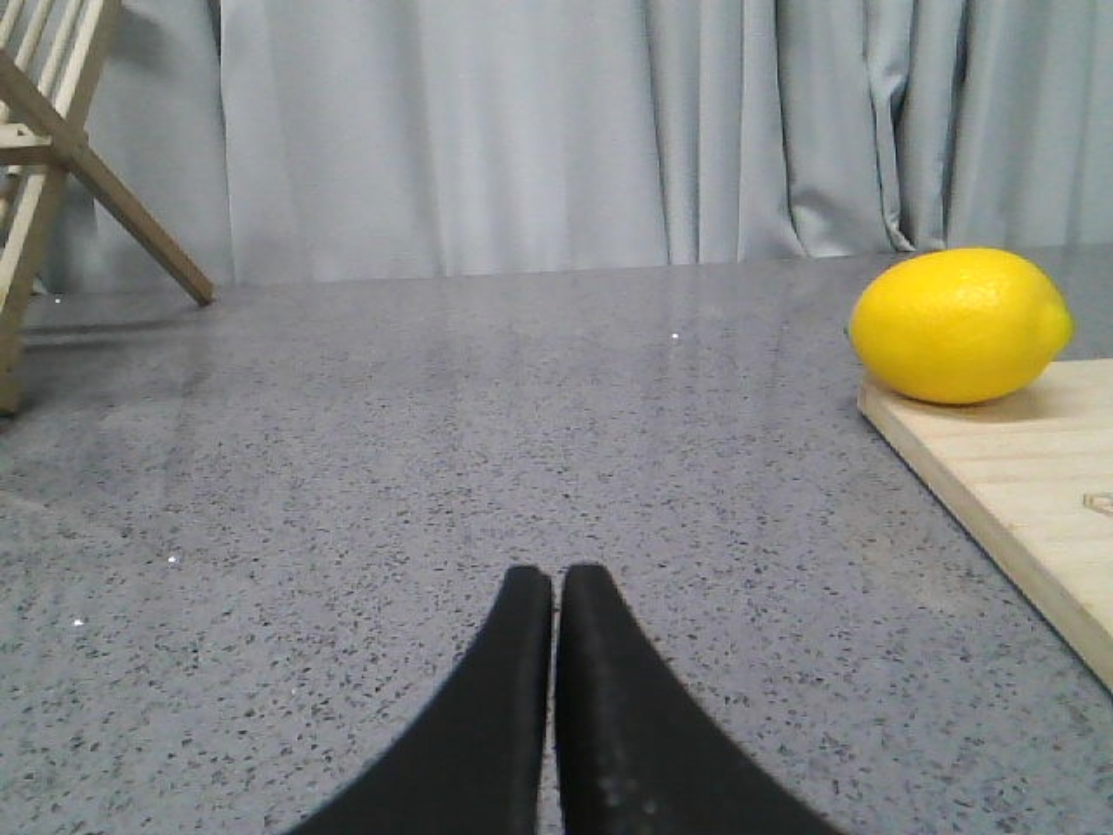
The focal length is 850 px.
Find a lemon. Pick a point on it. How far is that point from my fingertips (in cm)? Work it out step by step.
Where the fingertips would meet: pixel (554, 626), depth ≈ 11.6 cm
Lemon: pixel (957, 326), depth ≈ 34.3 cm
Forward = object depth - fingertip depth = 34.3 - 11.6 = 22.7 cm
Right of the fingertips ≈ 15.9 cm
Down from the fingertips ≈ -5.5 cm
Total distance = √(forward² + right² + down²) = √(22.7² + 15.9² + (-5.5)²) = 28.3 cm
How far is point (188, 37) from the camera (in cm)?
67.8
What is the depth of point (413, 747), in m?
0.073
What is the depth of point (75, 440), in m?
0.444
